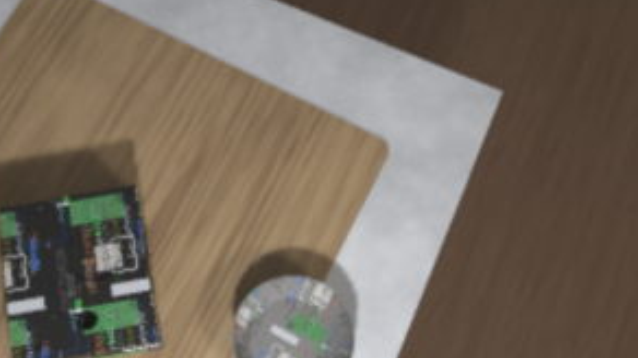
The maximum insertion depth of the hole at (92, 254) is 4 mm.
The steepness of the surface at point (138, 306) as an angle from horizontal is 1 deg.
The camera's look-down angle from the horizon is 72 deg.
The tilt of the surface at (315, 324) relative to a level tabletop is 1 deg.
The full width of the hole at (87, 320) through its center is 19 mm.
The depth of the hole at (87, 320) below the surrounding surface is 29 mm.
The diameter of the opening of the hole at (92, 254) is 51 mm.
